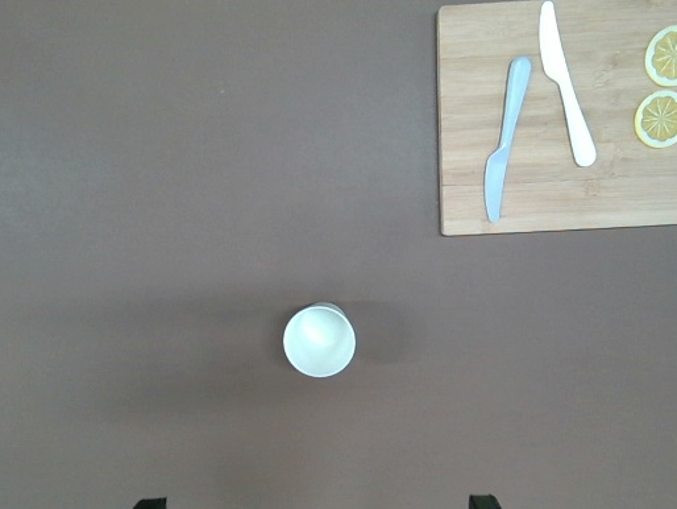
Which side of the photo is the wooden cutting board at <636, 185> on, left or right?
Answer:
right
To back away from the wooden cutting board at <636, 185>, should the gripper move toward the left or right side of the image?
Answer:
left
